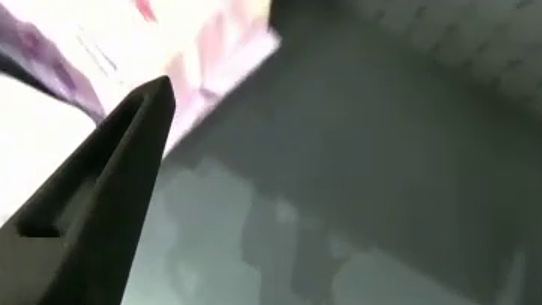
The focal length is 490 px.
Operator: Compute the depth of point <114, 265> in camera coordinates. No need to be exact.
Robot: ~10 cm.
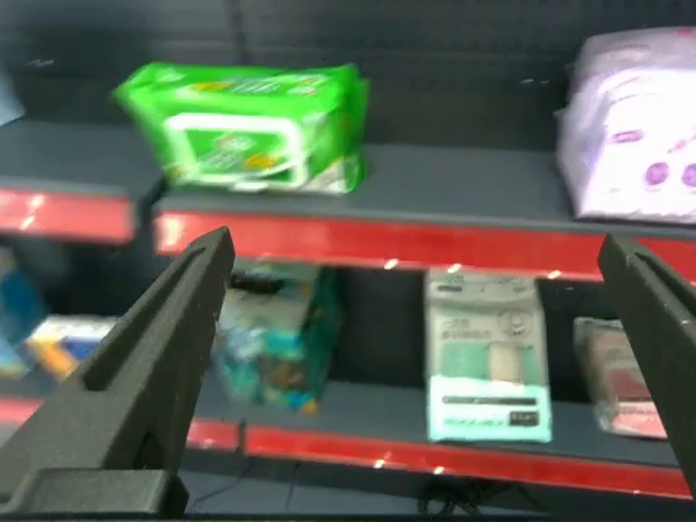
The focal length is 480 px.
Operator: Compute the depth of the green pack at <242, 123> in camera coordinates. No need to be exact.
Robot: ~40 cm.
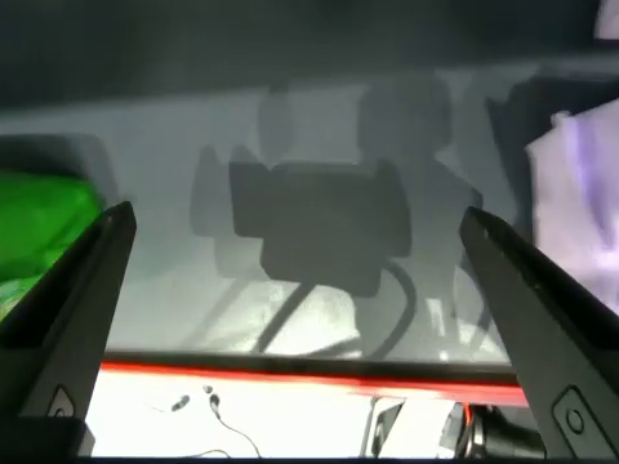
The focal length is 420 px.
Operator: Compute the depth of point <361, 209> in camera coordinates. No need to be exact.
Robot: ~20 cm.
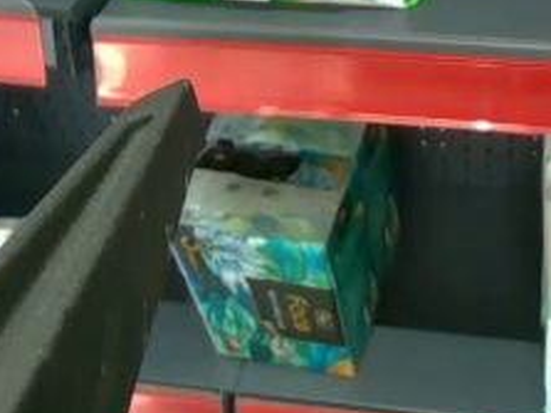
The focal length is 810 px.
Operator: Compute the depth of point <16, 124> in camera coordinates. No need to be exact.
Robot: ~89 cm.
